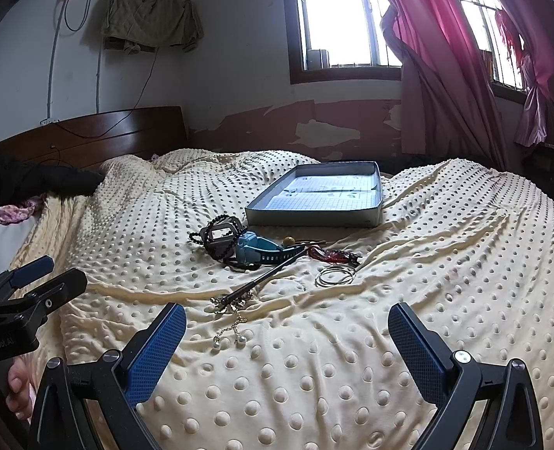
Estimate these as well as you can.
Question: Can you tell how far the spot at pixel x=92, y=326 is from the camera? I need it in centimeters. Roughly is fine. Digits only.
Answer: 19

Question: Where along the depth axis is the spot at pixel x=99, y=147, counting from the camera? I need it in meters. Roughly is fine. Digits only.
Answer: 1.02

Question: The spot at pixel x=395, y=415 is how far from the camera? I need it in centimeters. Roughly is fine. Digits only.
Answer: 11

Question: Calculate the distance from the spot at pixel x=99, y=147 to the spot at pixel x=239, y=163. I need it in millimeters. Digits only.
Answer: 920

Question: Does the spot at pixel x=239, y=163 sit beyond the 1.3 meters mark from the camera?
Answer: no

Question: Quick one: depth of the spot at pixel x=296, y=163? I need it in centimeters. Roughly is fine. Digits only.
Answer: 76

